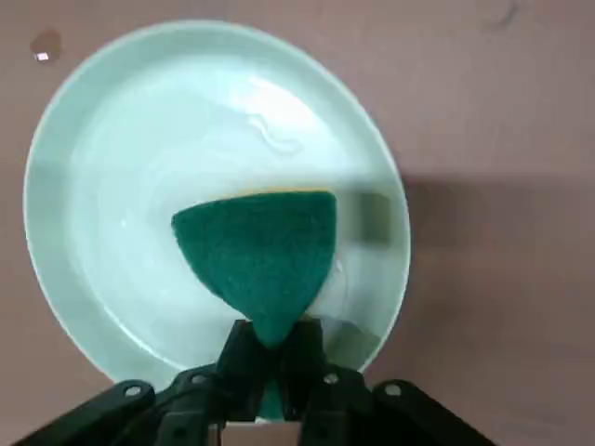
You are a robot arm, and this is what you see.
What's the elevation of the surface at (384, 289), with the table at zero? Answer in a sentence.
Relative to the table, the height of the surface at (384, 289) is 0.7 inches.
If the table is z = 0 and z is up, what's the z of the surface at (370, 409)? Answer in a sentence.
Relative to the table, the height of the surface at (370, 409) is 3.1 inches.
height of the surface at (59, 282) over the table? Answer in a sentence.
Relative to the table, the height of the surface at (59, 282) is 0.6 inches.
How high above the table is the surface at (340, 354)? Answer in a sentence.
Relative to the table, the height of the surface at (340, 354) is 0.7 inches.
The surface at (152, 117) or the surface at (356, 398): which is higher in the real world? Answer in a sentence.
The one that's higher is the surface at (356, 398).
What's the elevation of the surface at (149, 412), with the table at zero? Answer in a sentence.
The surface at (149, 412) is 3.6 inches above the table.
